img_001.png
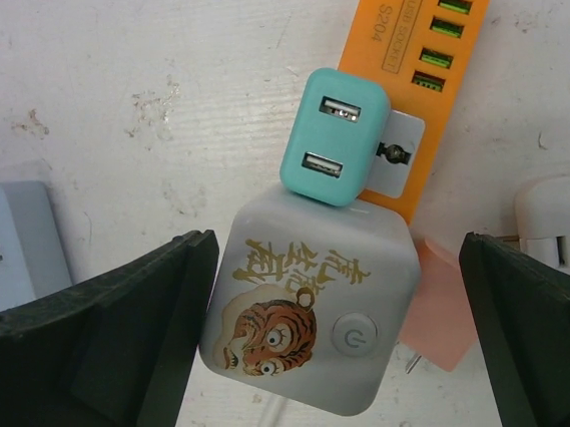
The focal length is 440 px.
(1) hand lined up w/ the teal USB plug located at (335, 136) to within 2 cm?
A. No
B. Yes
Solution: A. No
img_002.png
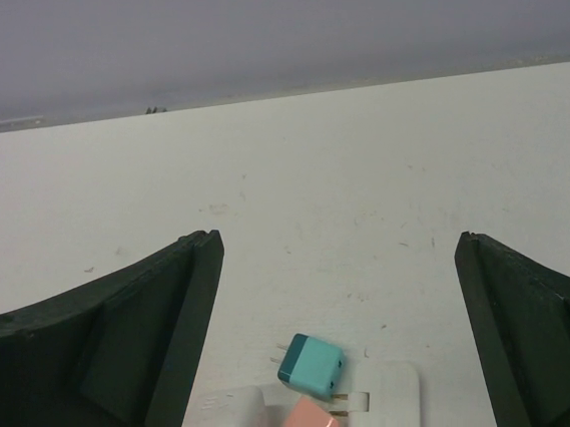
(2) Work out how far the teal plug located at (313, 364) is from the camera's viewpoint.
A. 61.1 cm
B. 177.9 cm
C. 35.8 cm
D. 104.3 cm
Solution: C. 35.8 cm
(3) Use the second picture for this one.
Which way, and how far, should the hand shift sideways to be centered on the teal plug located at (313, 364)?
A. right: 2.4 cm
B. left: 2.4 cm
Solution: B. left: 2.4 cm
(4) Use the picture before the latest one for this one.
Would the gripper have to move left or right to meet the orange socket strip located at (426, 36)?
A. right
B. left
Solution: A. right
